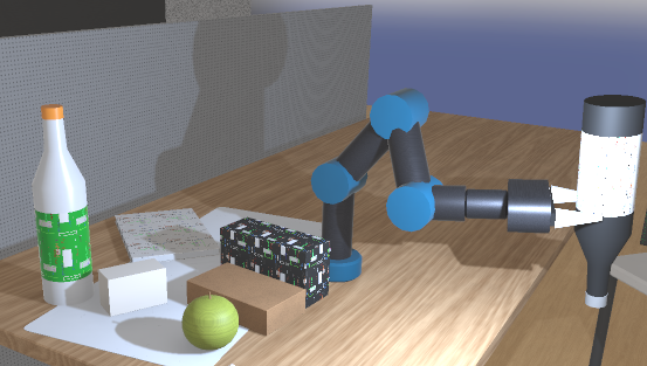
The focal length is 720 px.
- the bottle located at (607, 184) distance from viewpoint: 97.1cm
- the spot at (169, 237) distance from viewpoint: 133.7cm
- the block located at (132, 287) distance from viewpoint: 106.9cm
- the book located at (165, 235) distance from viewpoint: 134.7cm
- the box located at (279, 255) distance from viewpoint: 111.0cm
